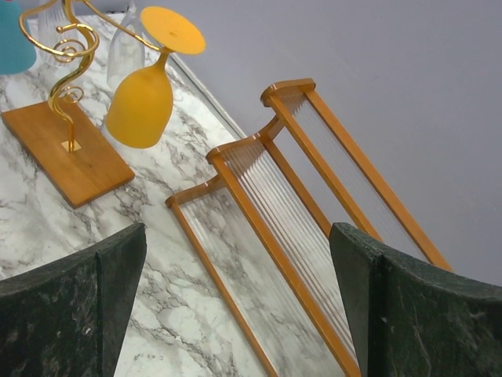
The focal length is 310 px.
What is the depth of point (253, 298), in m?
0.59
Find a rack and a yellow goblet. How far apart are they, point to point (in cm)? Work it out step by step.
Rack: at (259, 200), depth ≈ 71.7 cm
Yellow goblet: at (140, 110), depth ≈ 39.3 cm
Difference across the image ≈ 20.3 cm
Depth difference = 71.7 − 39.3 = 32.4 cm
Straight-line distance = √(difference across the image² + depth difference²) = √(20.3² + 32.4²) = 38.2 cm
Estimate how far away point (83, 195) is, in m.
0.52
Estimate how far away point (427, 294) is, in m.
0.07
